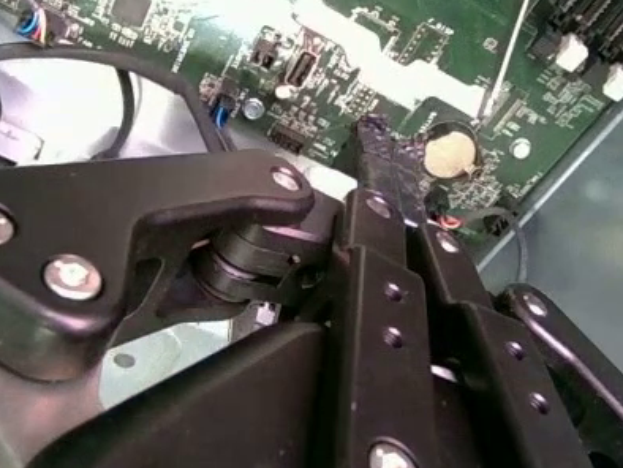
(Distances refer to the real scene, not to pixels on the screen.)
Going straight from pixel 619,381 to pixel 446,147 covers 13.6 cm.
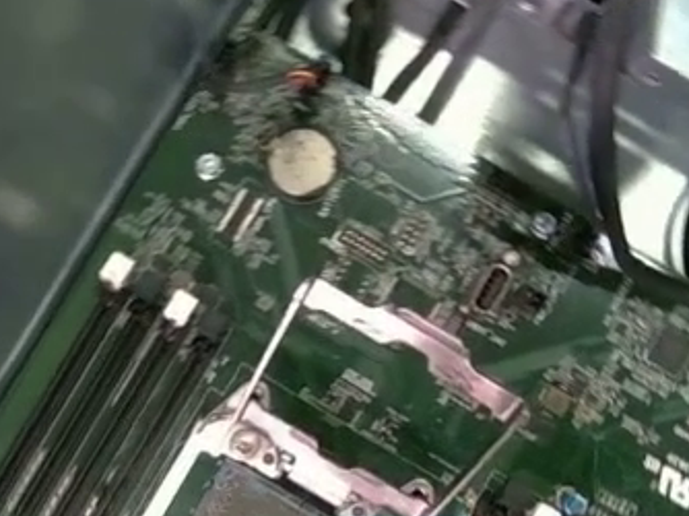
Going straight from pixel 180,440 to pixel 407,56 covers 14.1 cm.
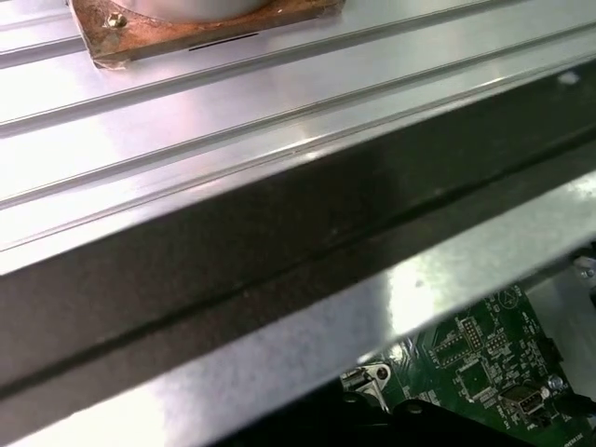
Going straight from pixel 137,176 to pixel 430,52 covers 20.3 cm.
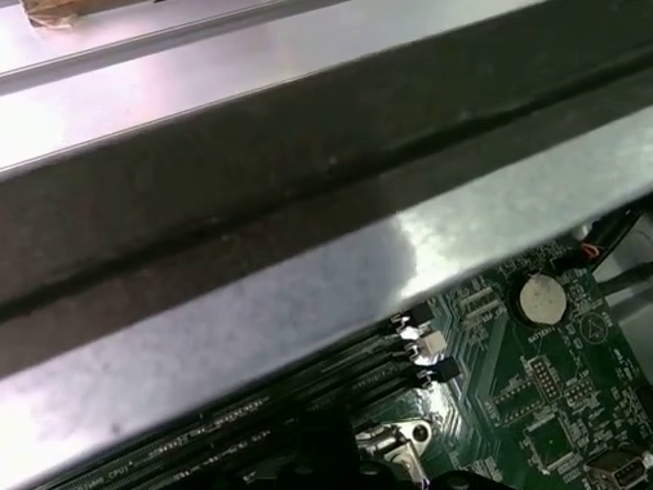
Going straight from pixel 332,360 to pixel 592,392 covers 10.6 cm.
